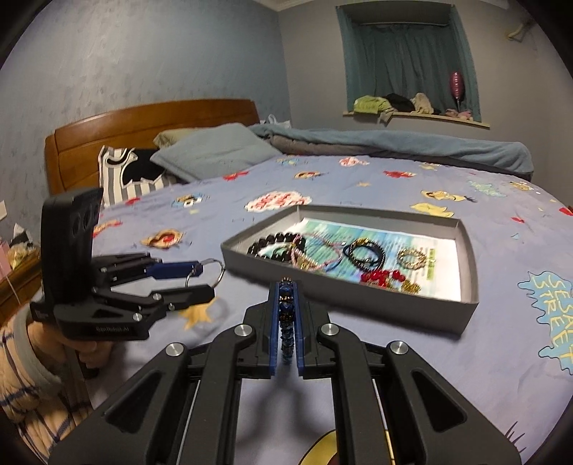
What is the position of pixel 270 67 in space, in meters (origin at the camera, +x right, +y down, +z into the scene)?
(-0.147, -1.852, 1.922)

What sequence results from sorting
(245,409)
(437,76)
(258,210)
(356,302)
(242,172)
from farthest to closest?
(437,76) > (242,172) > (258,210) > (356,302) > (245,409)

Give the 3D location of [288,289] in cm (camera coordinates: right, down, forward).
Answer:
(0.2, 2.9, 11.5)

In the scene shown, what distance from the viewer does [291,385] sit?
0.431ft

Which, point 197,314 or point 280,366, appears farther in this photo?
point 197,314

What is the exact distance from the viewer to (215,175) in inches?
35.48

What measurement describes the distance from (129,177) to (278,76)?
80.64 inches

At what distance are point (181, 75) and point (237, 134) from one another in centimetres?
73.7

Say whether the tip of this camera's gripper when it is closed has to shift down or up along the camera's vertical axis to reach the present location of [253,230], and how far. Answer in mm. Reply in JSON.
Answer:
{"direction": "up", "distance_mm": 42}

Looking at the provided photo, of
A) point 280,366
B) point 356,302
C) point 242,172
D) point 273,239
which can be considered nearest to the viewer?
point 280,366

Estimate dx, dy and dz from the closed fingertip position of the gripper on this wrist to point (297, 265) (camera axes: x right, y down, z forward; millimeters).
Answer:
(15, 1, 138)

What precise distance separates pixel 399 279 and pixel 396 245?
83mm

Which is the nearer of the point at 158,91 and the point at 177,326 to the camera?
the point at 177,326

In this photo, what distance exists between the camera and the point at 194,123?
1324 mm

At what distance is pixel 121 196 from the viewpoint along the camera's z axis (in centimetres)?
81.1

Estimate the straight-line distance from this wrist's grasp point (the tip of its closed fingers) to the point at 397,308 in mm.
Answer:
99

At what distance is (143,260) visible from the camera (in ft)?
0.644

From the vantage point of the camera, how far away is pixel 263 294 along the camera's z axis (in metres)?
0.230

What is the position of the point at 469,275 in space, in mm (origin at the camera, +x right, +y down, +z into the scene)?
(185, 41, 159)

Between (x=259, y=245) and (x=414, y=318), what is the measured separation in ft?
0.778

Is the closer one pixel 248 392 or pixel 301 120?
pixel 248 392

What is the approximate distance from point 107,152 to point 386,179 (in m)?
1.305

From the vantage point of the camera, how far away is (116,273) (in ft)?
0.552

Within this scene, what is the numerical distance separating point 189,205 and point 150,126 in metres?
0.922

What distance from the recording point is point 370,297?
0.553 feet

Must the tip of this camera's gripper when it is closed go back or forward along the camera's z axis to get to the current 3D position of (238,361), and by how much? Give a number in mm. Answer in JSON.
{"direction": "back", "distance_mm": 64}

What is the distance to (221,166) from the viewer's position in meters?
0.953
